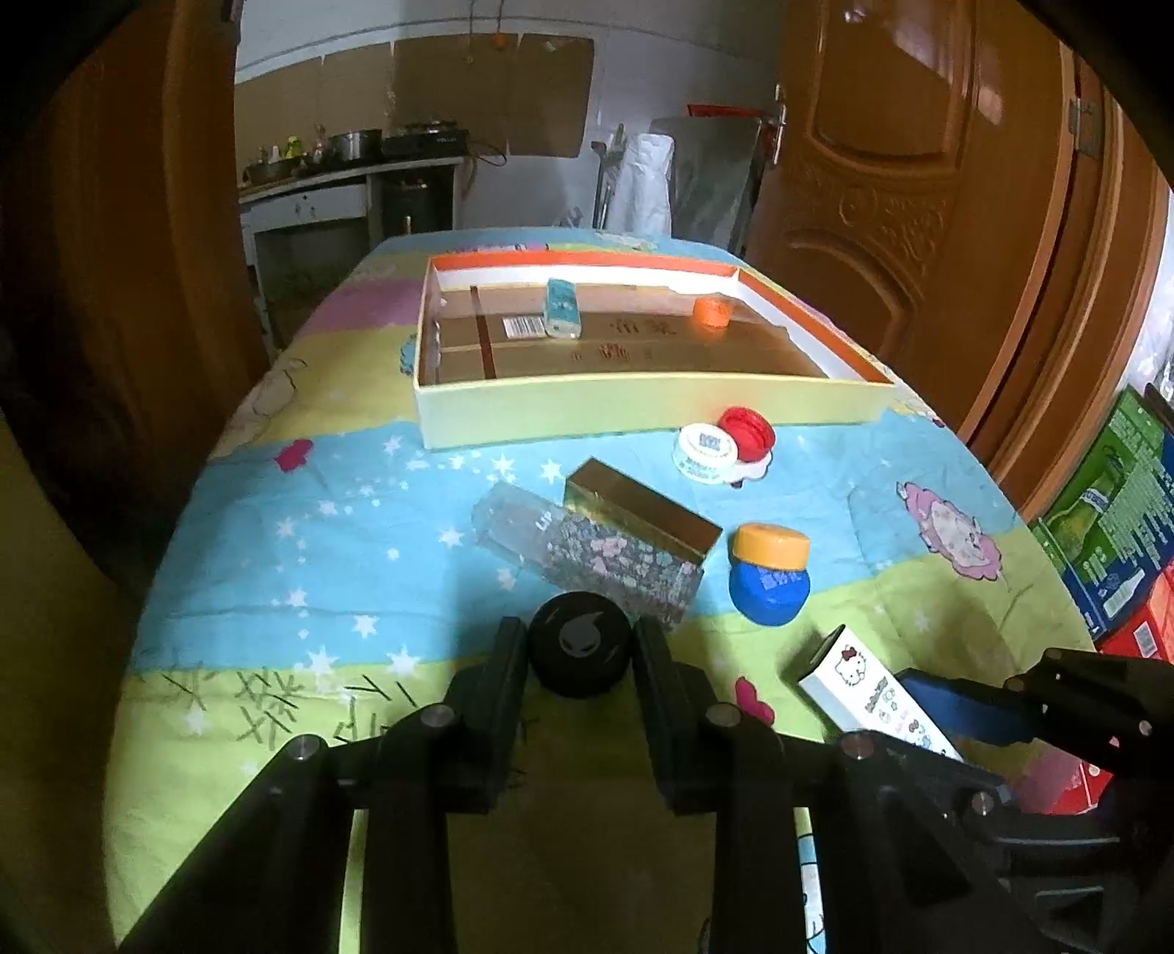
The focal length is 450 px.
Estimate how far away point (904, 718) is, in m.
0.105
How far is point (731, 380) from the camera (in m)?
0.209
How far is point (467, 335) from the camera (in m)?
0.267
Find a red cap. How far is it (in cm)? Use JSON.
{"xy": [743, 425], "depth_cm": 21.9}
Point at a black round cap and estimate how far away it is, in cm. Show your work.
Pixel: (580, 637)
Opposite edges: (580, 591), (580, 697)
Size in pixels = 697 - 591 = 106 px
Real size ≈ 3.0 cm
Distance = focal length × real size / size in pixels = 450 × 3.0 / 106 = 12.7 cm
